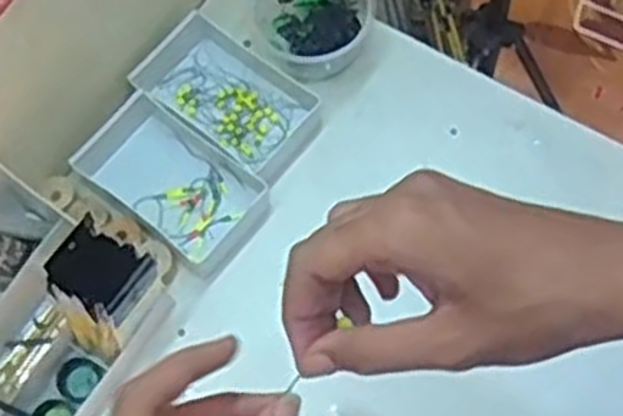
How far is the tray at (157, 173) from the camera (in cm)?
77.3
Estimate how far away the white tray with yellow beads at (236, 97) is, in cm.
79.8
